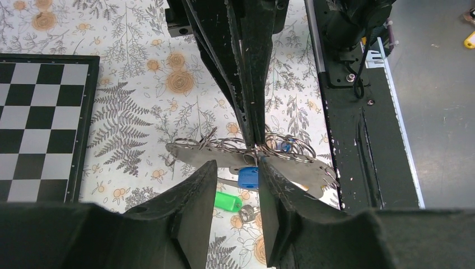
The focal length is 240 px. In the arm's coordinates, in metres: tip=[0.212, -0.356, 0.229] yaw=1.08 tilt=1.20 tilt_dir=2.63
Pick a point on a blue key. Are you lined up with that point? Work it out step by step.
Blue key: pixel (248, 176)
Spot straight below the gripper: (229, 196)
Gap right in the image ≈ 0.011 m
Gap up in the image ≈ -0.001 m
Image right, in the arm's axes = (cos(yaw), sin(yaw)) = (cos(1.08), sin(1.08)) = (0.471, 0.882)
Image up, in the arm's axes = (-sin(yaw), cos(yaw)) = (-0.882, 0.471)
Move = gap right · image right + gap up · image up = 0.011 · (0.471, 0.882) + (-0.001) · (-0.882, 0.471) = (0.006, 0.009) m
Target = tip + move = (0.212, -0.356) + (0.006, 0.009) = (0.218, -0.347) m
Length of the move = √(0.006² + 0.009²) = 0.011 m
Lined up (within 0.02 m)? 0.011 < 0.02, so yes
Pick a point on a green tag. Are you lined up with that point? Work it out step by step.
Green tag: pixel (228, 202)
Spot straight below the gripper: (229, 196)
Gap right in the image ≈ -0.002 m
Gap up in the image ≈ -0.008 m
Image right, in the arm's axes = (cos(yaw), sin(yaw)) = (cos(1.08), sin(1.08)) = (0.471, 0.882)
Image up, in the arm's axes = (-sin(yaw), cos(yaw)) = (-0.882, 0.471)
Move = gap right · image right + gap up · image up = -0.002 · (0.471, 0.882) + (-0.008) · (-0.882, 0.471) = (0.006, -0.006) m
Target = tip + move = (0.212, -0.356) + (0.006, -0.006) = (0.218, -0.362) m
Length of the move = √(0.006² + (-0.006)²) = 0.008 m
Lined up (within 0.02 m)? 0.008 < 0.02, so yes
